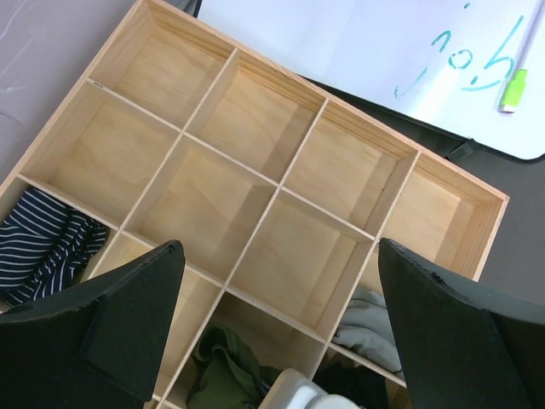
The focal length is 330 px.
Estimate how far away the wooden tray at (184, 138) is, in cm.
33.5
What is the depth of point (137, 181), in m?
0.357
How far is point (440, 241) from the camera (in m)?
0.383
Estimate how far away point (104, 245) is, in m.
0.339
